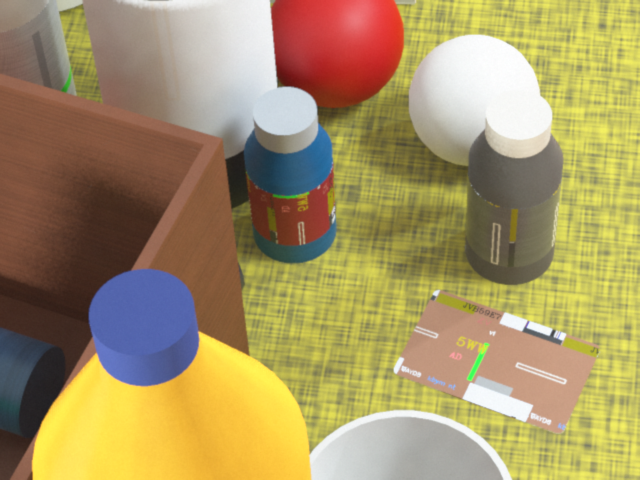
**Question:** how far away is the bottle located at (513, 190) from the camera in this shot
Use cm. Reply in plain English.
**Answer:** The bottle located at (513, 190) has a depth from the camera of 84.7 centimeters.

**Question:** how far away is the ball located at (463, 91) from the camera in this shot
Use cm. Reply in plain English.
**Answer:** The ball located at (463, 91) has a depth from the camera of 90.2 centimeters.

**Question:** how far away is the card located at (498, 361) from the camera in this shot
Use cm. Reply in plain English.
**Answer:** The card located at (498, 361) has a depth from the camera of 87.6 centimeters.

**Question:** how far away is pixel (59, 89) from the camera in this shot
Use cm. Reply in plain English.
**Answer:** Pixel (59, 89) has a depth from the camera of 94.7 centimeters.

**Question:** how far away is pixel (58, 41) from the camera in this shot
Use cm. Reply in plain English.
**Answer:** Pixel (58, 41) has a depth from the camera of 92.9 centimeters.

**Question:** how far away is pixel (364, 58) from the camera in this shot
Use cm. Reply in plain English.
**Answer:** Pixel (364, 58) has a depth from the camera of 93.0 centimeters.

